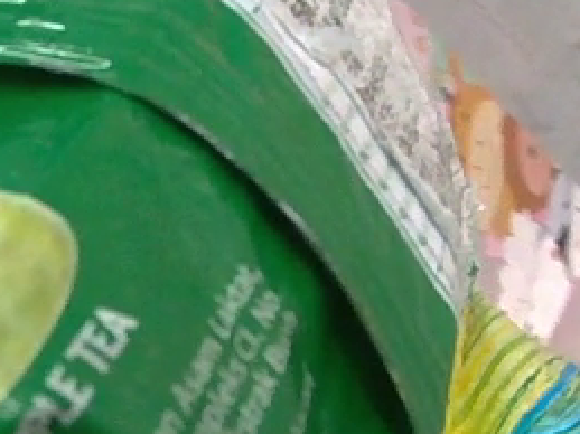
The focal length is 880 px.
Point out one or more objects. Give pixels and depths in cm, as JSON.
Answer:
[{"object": "green packet", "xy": [21, 347], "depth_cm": 4.8}]

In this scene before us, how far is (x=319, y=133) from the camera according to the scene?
6.9 cm

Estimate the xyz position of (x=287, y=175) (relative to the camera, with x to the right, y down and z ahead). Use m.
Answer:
(0.000, -0.003, 0.064)

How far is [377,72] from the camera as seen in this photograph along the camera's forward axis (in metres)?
0.080

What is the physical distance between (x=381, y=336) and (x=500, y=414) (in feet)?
0.191

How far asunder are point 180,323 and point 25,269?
0.010 meters

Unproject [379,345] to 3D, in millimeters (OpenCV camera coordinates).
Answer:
(7, 10, 68)

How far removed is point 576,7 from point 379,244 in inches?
18.46

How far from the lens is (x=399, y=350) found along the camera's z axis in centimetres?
7.0

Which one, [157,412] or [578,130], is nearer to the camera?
[157,412]

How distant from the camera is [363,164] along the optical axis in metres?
0.073

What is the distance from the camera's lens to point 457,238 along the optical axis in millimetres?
84

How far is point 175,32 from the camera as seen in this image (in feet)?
0.204

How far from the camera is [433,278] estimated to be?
0.254ft

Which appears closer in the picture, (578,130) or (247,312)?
(247,312)

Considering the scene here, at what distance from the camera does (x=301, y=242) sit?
0.065 meters
